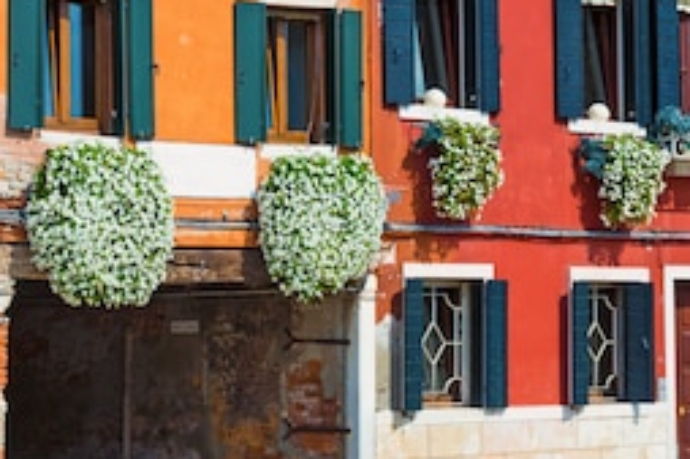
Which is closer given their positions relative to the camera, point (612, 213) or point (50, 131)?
point (50, 131)

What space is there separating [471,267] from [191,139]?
126 inches

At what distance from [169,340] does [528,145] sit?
3.85m

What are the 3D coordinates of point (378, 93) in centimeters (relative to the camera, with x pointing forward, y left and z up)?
(1926, -30, 121)

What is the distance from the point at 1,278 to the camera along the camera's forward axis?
1684cm

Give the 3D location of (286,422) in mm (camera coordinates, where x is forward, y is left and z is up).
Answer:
(19401, 519, -1710)

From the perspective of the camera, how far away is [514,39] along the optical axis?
66.4ft

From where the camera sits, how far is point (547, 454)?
20.2 metres

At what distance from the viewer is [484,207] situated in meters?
19.9

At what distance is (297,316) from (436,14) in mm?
3068

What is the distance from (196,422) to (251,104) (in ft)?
11.5

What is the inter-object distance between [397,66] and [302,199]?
1845mm

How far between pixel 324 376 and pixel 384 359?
1.79 feet

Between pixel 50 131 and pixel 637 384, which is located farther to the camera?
pixel 637 384

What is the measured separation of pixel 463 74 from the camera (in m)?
19.9

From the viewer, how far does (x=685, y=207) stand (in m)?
21.5

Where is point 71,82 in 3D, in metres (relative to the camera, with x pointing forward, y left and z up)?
(17.58, 2.21, 1.19)

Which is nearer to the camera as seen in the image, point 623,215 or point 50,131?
point 50,131

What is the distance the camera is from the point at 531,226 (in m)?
20.3

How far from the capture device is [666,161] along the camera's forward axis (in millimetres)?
21103

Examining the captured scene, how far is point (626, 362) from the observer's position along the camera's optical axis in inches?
825
